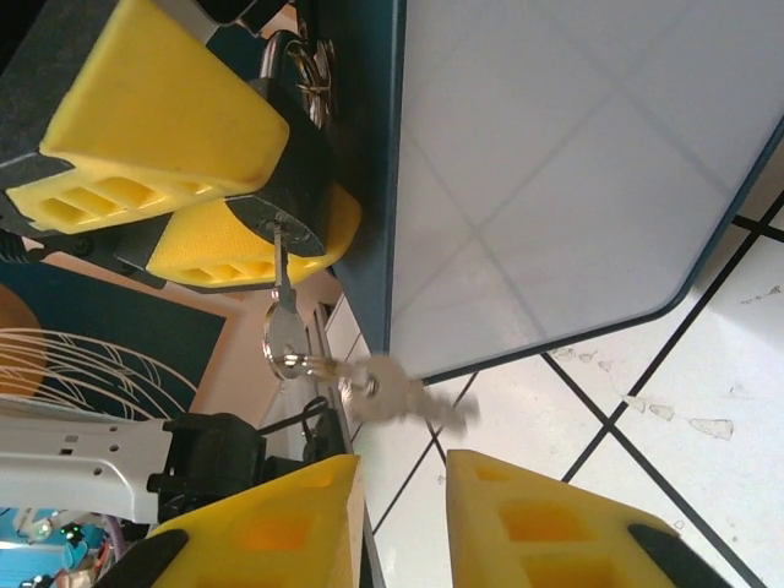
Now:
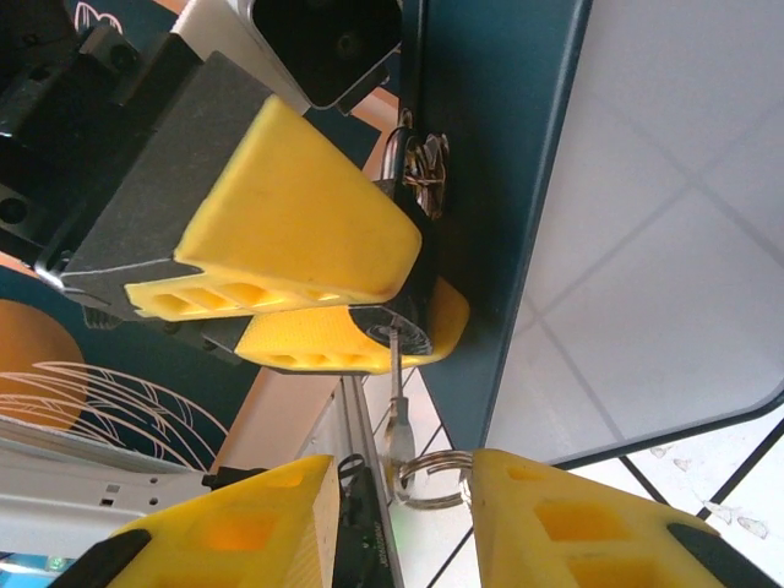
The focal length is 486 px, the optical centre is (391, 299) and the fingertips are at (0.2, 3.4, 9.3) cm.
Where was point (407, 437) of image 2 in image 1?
[294, 323]
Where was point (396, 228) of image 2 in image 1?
[260, 117]
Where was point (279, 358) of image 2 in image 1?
[191, 273]
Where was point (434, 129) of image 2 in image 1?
[322, 35]
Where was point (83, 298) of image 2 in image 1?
out of view
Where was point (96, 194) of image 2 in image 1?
out of view
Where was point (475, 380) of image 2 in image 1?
[375, 279]
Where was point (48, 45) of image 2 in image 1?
out of view
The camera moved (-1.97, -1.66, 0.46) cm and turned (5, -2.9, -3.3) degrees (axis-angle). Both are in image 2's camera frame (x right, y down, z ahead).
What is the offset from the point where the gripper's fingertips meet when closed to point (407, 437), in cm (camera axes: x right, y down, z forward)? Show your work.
Match in image 1: (294, 323)
Lens distortion: small
Without the rotation = (294, 323) rotated by (-5, 2.9, 3.3) degrees = (316, 360)
Parallax in x = 316 - 407 = -91 px
Pixels from centre = 316 - 391 = -75 px
Depth = (focal length * move right - pixels from centre * move ahead) / parallax = (486 * (-1.97) - (-75) * 0.46) / (-91) = (-957.42 - (-34.5)) / (-91) = -922.92 / (-91) = 10.1 cm
Right of the camera = (x - centre x) * depth / focal length = (407 - 391) * 10.1 / 486 = 0.3 cm
Down from the camera = (y - centre y) * depth / focal length = (437 - 299) * 10.1 / 486 = 2.9 cm
From the fingertips = (right, down, depth) - fingertips = (0.3, 2.9, 10.1) - (0.2, 3.4, 9.3) = (0.1, -0.5, 0.8) cm
Would the fingertips close on that exact spot? maybe
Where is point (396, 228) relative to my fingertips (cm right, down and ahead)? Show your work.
Match in image 1: (260, 117)
Lens distortion: small
Without the rotation = (260, 117) rotated by (-5, 2.9, 3.3) degrees = (298, 160)
Parallax in x = 298 - 396 = -98 px
Pixels from centre = 298 - 391 = -93 px
Depth = (focal length * move right - pixels from centre * move ahead) / parallax = (486 * (-1.97) - (-93) * 0.46) / (-98) = (-957.42 - (-42.78)) / (-98) = -914.64 / (-98) = 9.3 cm
Right of the camera = (x - centre x) * depth / focal length = (396 - 391) * 9.3 / 486 = 0.1 cm
Down from the camera = (y - centre y) * depth / focal length = (228 - 299) * 9.3 / 486 = -1.4 cm
From the fingertips = (right, down, depth) - fingertips = (0.1, -1.4, 9.3) - (0.2, 3.4, 9.3) = (-0.1, -4.8, 0.0) cm
Would the fingertips close on that exact spot? no
